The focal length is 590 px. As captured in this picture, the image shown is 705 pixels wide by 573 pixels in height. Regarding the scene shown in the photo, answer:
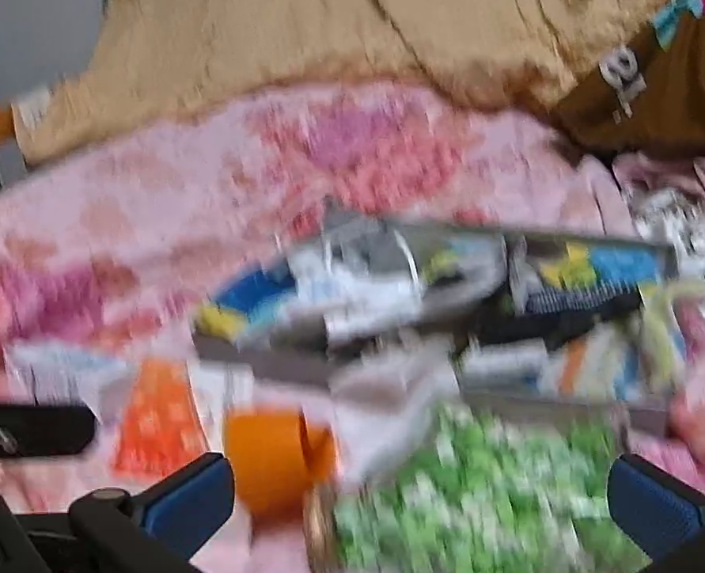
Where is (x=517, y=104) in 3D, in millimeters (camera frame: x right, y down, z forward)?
(231, -264, 795)

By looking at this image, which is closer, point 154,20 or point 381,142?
point 381,142

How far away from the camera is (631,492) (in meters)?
0.11

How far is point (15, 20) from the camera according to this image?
1.34 m

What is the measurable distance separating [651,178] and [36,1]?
1567 millimetres

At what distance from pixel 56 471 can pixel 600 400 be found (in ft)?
0.99

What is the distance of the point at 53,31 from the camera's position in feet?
4.40

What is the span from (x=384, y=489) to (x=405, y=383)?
0.08m

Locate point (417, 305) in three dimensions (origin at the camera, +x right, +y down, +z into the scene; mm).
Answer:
(41, 12, 368)

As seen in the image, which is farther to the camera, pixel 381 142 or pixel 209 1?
pixel 209 1

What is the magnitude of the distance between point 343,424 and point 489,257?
14.3 cm

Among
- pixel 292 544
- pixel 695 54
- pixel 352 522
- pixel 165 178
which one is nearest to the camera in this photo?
pixel 352 522

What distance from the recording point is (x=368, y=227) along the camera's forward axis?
0.41 m

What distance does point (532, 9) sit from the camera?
0.90m

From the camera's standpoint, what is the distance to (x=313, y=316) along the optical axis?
1.258ft

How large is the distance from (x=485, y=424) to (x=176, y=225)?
1.617 feet

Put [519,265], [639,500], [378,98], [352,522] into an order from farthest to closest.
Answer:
[378,98], [519,265], [352,522], [639,500]

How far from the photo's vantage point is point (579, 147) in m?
0.76

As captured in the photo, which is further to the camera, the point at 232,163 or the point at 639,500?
the point at 232,163

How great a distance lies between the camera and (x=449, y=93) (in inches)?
32.45

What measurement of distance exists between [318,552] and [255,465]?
0.05 m

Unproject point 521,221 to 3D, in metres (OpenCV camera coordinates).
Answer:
(0.188, -0.073, 0.636)

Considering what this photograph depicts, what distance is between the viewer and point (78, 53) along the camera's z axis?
1350mm
